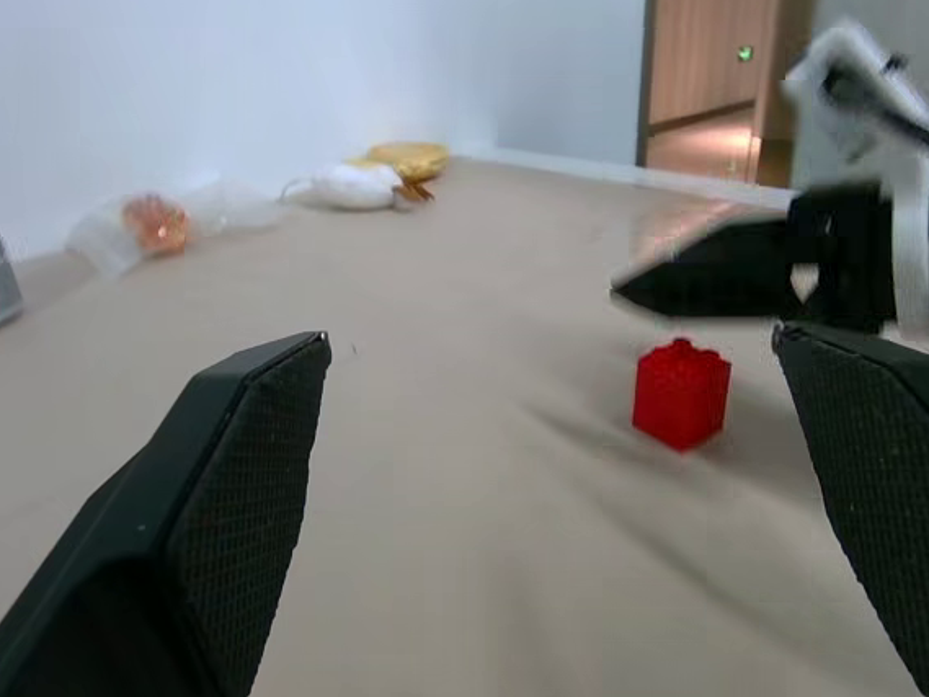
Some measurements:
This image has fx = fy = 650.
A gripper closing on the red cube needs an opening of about 4.1 centimetres.
